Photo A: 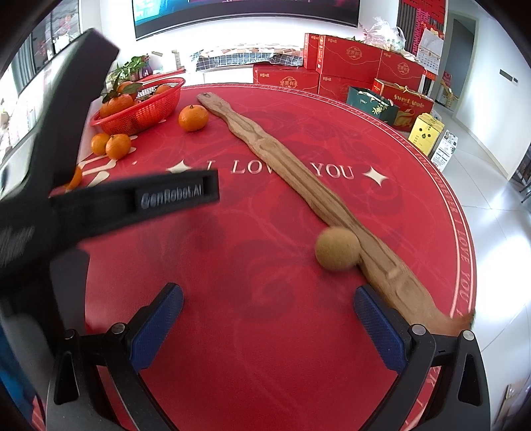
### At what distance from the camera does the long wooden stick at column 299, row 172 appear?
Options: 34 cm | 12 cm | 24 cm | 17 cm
17 cm

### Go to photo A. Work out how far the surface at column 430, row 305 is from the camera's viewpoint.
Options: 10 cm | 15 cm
10 cm

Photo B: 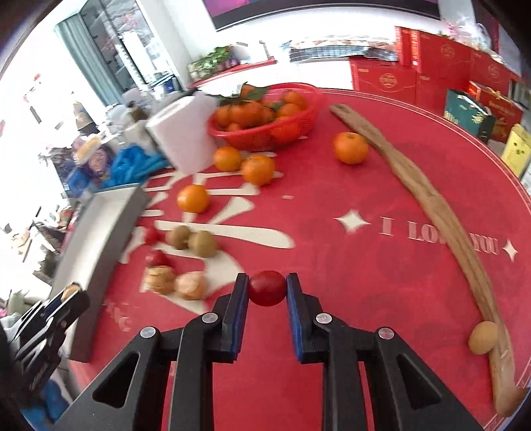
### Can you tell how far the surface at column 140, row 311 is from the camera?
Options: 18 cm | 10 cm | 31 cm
18 cm

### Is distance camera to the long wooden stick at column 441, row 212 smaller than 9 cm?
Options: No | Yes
No

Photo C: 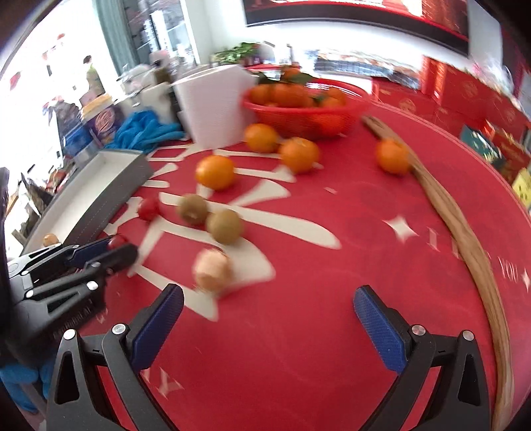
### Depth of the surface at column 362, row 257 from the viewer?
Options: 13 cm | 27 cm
13 cm

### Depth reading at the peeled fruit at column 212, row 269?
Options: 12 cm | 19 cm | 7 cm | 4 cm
12 cm

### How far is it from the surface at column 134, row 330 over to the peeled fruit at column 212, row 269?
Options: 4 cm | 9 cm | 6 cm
6 cm

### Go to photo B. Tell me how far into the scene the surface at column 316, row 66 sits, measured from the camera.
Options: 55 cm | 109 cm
109 cm

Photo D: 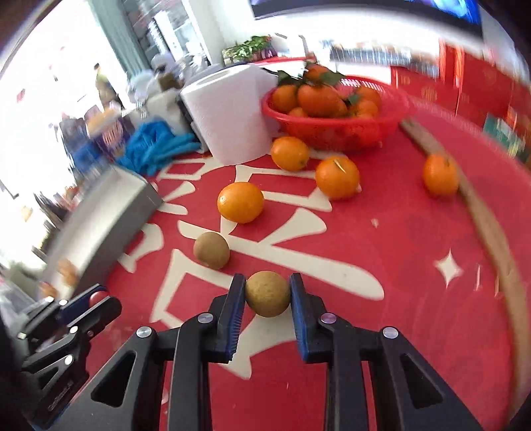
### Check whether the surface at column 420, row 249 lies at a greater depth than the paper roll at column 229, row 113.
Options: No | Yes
No

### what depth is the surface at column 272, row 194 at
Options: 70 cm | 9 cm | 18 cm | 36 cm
18 cm

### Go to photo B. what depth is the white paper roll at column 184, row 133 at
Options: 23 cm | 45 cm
23 cm

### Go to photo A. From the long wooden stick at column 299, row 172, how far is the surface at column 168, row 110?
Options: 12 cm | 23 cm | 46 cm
23 cm

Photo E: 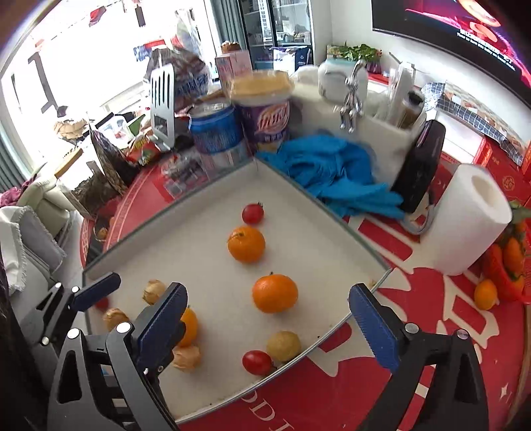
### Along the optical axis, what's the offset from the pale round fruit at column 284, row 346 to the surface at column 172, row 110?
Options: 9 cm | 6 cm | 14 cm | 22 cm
9 cm

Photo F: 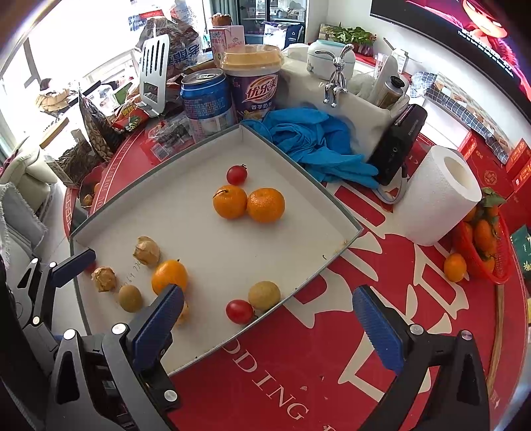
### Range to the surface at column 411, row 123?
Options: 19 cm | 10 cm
19 cm

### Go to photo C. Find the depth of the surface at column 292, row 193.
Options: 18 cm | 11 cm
18 cm

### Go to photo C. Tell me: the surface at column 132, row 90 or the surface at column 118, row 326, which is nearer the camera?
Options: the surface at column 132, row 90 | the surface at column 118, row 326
the surface at column 118, row 326

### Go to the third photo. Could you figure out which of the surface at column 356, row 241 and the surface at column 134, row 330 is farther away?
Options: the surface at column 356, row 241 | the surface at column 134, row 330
the surface at column 356, row 241

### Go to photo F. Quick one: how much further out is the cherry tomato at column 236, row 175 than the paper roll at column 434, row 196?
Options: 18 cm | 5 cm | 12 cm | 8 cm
8 cm

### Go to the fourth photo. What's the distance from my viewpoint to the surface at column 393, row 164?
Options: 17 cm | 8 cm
17 cm

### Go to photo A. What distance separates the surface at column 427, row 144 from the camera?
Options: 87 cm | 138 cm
87 cm

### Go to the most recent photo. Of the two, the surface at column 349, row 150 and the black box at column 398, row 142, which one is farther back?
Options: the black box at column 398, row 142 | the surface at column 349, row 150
the surface at column 349, row 150

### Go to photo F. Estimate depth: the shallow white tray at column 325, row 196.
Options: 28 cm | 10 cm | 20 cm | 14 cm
20 cm

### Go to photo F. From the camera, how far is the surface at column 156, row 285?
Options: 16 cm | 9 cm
16 cm

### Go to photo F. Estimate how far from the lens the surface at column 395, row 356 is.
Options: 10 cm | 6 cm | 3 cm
6 cm

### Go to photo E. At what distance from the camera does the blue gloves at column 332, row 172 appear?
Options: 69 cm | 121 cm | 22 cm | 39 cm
22 cm

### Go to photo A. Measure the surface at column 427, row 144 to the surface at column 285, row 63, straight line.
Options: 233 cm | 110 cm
110 cm

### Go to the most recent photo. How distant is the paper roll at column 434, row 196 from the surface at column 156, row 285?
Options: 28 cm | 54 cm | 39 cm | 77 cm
28 cm

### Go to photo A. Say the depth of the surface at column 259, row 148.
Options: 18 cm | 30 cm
18 cm

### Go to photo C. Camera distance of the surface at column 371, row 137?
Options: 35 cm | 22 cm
22 cm

